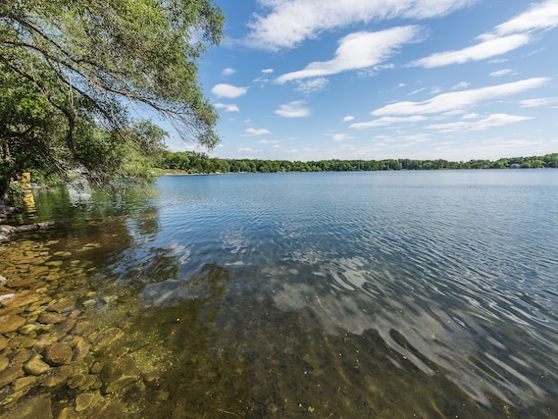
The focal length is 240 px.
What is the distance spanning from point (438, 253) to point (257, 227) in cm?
1410

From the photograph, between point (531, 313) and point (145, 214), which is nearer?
point (531, 313)

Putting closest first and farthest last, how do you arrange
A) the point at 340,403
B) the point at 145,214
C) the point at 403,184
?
the point at 340,403 → the point at 145,214 → the point at 403,184

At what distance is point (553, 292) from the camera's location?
31.4 feet

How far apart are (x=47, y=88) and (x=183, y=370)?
17.9m

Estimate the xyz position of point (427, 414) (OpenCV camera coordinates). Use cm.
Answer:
(316, 437, 493)

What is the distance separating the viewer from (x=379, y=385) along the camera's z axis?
18.4 ft

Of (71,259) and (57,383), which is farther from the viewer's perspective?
(71,259)

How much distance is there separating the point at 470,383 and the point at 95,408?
8521mm

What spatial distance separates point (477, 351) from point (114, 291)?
1300cm

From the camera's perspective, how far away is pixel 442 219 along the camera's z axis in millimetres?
23112

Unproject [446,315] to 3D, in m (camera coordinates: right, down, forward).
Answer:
(6.04, 3.82, 8.33)

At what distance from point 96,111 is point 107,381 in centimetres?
1621

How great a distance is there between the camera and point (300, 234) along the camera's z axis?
19.3 m

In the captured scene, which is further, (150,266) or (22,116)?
(22,116)

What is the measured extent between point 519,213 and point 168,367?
34.4 meters

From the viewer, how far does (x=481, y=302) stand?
903cm

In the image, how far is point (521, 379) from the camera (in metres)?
5.78

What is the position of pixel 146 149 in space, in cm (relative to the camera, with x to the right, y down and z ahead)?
(-981, -442, 1773)

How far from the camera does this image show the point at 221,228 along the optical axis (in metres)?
21.5

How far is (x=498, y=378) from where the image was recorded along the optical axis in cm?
580

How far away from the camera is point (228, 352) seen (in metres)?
6.71

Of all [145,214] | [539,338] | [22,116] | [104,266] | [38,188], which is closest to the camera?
[539,338]
